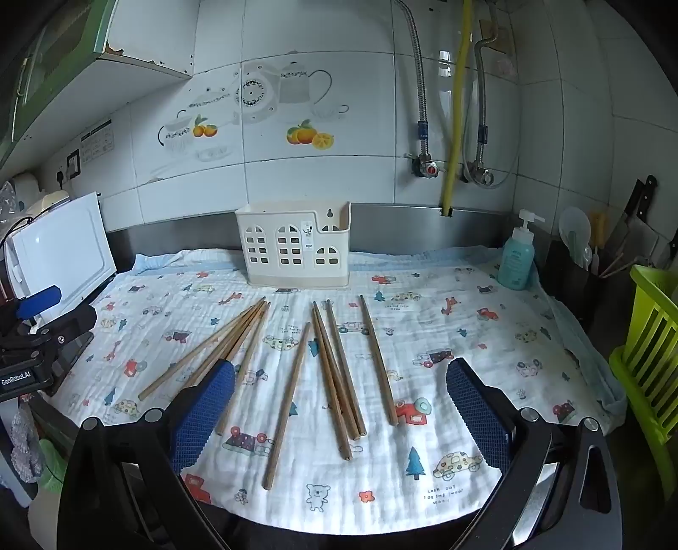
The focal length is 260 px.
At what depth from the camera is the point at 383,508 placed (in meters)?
0.16

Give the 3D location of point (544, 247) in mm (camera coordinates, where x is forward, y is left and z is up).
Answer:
(415, -431, 85)

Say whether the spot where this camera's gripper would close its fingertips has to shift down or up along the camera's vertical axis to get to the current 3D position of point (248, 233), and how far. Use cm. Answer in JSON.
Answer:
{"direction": "up", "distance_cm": 13.0}

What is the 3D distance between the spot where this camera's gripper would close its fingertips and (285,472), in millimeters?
150

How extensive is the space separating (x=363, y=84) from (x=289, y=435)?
2.008ft

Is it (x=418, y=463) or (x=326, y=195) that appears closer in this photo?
(x=418, y=463)

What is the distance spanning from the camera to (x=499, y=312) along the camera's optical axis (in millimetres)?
382

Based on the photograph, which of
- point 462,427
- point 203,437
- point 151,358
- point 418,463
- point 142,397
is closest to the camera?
point 203,437

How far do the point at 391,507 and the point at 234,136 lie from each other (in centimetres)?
66.4

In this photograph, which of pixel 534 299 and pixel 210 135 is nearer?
pixel 534 299

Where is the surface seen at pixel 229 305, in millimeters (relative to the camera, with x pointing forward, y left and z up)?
(418, 185, -30)

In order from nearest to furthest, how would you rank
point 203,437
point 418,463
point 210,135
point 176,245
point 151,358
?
point 203,437 → point 418,463 → point 151,358 → point 210,135 → point 176,245

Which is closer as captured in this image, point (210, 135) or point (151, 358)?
point (151, 358)

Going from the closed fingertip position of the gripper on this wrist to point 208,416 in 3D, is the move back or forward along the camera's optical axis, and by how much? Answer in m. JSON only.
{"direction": "back", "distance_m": 0.050}

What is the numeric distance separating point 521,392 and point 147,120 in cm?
90.8

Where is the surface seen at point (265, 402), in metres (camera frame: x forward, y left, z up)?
(0.258, 0.080, -0.125)

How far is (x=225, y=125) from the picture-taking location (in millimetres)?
455

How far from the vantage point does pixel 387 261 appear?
550mm

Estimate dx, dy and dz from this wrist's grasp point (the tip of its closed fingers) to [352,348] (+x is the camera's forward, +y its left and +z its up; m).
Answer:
(0.205, -0.018, -0.043)

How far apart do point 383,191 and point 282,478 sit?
0.55 m

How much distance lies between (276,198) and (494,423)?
57.8cm

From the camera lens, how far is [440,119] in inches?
17.88

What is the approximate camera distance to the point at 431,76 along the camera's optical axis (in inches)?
15.77

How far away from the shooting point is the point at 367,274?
50.4cm

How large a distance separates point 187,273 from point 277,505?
0.52 meters

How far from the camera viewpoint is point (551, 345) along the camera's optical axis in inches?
11.82

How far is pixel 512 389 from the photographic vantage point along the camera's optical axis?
0.25 meters
